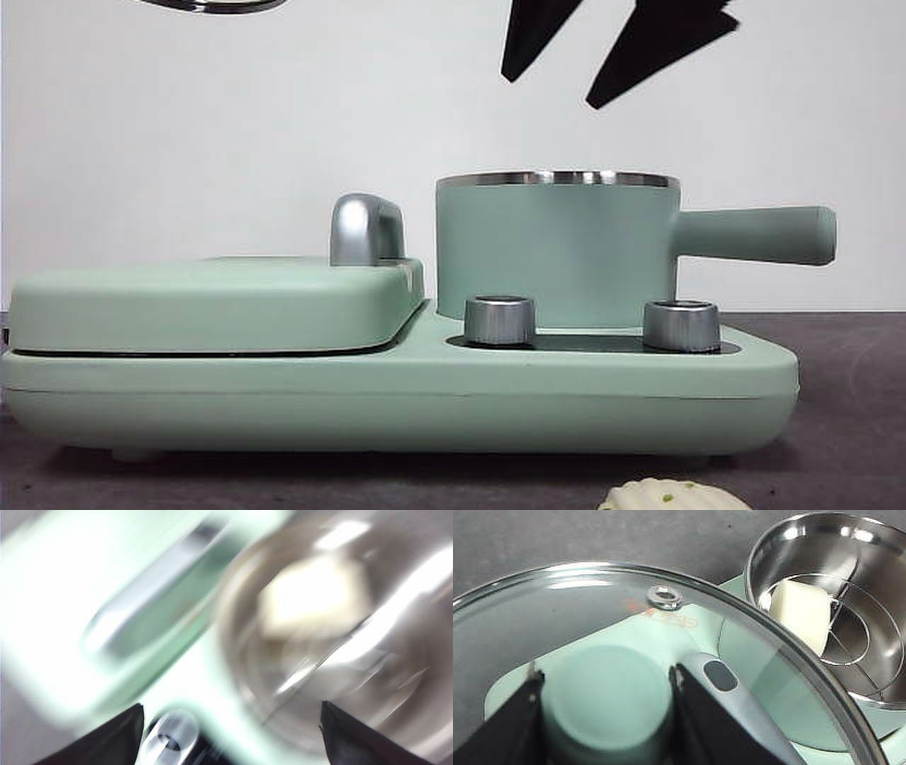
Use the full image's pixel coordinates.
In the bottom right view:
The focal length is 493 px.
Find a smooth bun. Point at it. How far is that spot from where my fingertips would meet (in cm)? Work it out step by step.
Where the fingertips would meet: at (607, 665), depth: about 13.3 cm
Smooth bun: at (798, 614), depth: about 34.7 cm
Forward = object depth - fingertip depth = 34.7 - 13.3 = 21.4 cm
Right of the fingertips: about 13.3 cm
Down from the fingertips: about 0.8 cm
Straight-line distance = sqrt(forward^2 + right^2 + down^2) = sqrt(21.4^2 + 13.3^2 + 0.8^2) = 25.2 cm
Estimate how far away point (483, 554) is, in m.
0.527
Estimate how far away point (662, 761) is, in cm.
9.4
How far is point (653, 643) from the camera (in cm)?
17.8
